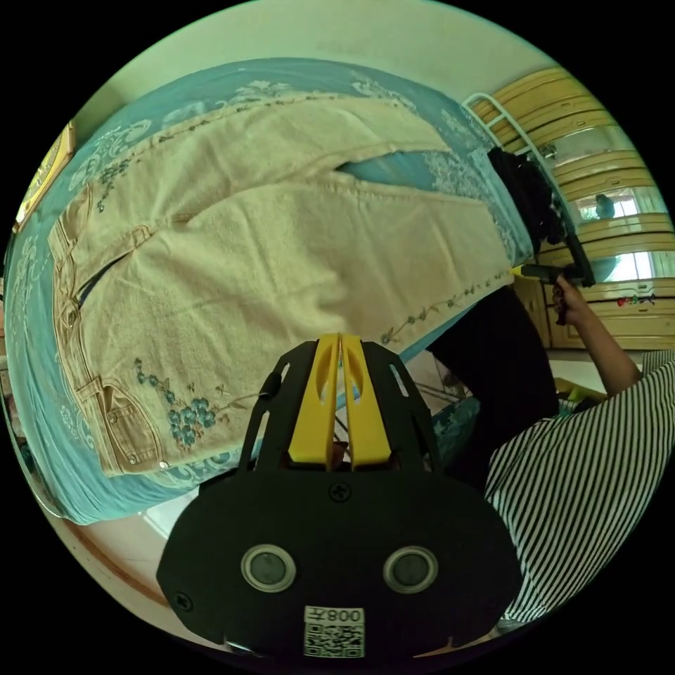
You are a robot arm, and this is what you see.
Which sits closer to the camera, the surface at (167, 402) or the surface at (393, 230), in this frame? Answer in a sentence.
=> It looks like the surface at (167, 402) is nearer.
Say the depth of the surface at (226, 329). [millimeters] Tell me briefly.
=> 195 mm.
From where this photo was taken, how far away is the surface at (387, 169), in millimeters? Answer in a sentence.
=> I'd say 282 mm.
For this photo, is the surface at (401, 330) or the surface at (280, 266) closer to the camera? Answer in a sentence.
=> It's the surface at (280, 266).
What's the spatial distance between the surface at (393, 230) and the surface at (315, 216), in millimeters? Tell me briefly.
=> approx 124 mm
What's the depth of the surface at (315, 216) in this frame, in millimeters? Tell me briefly.
=> 225 mm.
Using depth, how far is the surface at (401, 330) from the surface at (280, 266), in millimeters? Tell me briefly.
=> Roughly 179 mm.
